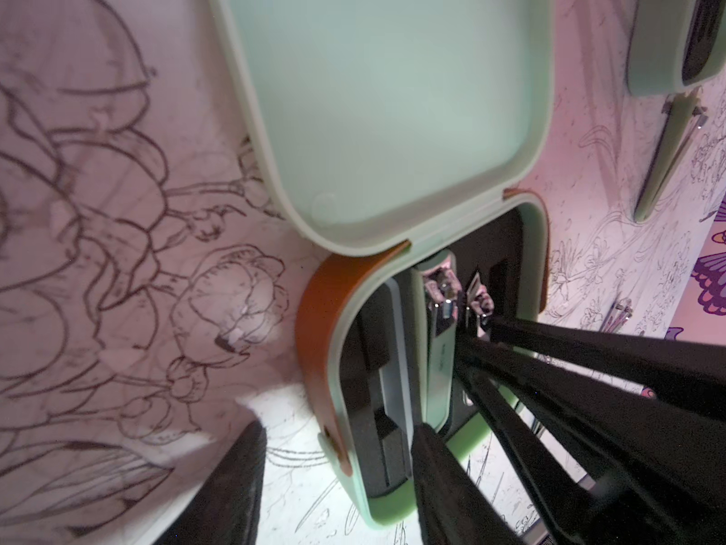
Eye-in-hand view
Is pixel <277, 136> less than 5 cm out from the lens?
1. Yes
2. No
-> 2. No
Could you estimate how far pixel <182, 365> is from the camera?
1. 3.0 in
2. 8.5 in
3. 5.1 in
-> 1. 3.0 in
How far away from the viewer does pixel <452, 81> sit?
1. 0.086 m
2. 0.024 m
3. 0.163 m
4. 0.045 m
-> 1. 0.086 m
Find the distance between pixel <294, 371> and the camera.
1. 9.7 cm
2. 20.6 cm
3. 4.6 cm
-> 1. 9.7 cm
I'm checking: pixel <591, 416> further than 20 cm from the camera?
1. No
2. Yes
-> 1. No
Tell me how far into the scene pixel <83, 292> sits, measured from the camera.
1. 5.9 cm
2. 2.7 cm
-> 1. 5.9 cm
